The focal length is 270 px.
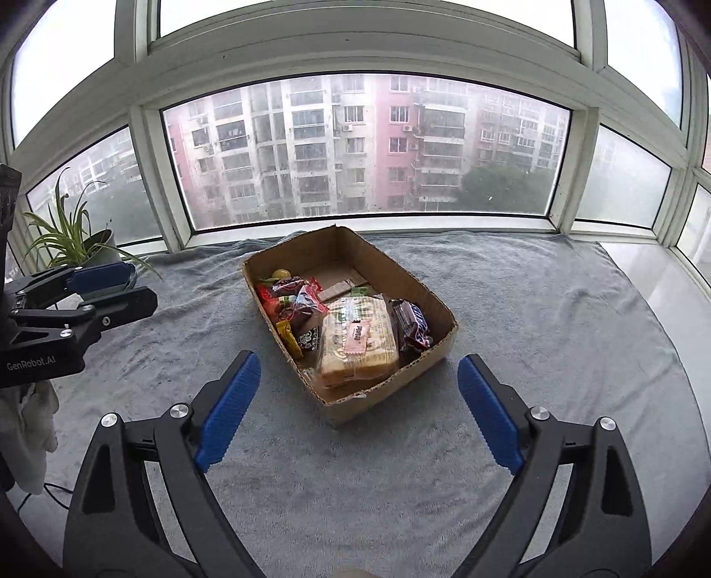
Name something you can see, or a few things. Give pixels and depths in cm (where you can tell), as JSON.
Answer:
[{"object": "potted plant", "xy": [84, 242]}, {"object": "bare white sill", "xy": [657, 284]}, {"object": "open cardboard box", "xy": [437, 307], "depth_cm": 29.6}, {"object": "yellow round sweet", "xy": [280, 273], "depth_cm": 38.6}, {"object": "dark candy bar", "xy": [411, 322], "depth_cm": 27.3}, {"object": "bagged bread loaf", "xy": [357, 342], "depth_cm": 27.2}]

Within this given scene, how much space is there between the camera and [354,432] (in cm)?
24.1

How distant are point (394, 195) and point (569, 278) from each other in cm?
38.0

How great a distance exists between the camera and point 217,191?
1.530ft

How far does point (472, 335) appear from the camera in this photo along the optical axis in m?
0.327

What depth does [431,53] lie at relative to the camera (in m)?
0.282

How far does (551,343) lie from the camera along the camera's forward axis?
303 millimetres

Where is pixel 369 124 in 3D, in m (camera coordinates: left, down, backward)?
(-0.021, -0.268, -0.413)

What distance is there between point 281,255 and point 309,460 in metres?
0.281

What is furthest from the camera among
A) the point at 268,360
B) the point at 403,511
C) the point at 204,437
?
the point at 268,360

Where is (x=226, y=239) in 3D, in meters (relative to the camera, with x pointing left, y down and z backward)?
(0.260, -0.082, -0.498)

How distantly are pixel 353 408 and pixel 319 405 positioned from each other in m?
0.031

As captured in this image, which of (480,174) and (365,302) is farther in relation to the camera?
(480,174)

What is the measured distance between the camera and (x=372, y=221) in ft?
1.701

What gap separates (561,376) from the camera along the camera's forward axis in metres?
0.261

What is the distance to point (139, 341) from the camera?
12.49 inches

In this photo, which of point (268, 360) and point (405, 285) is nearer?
point (268, 360)

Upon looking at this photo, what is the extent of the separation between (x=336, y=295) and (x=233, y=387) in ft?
0.983
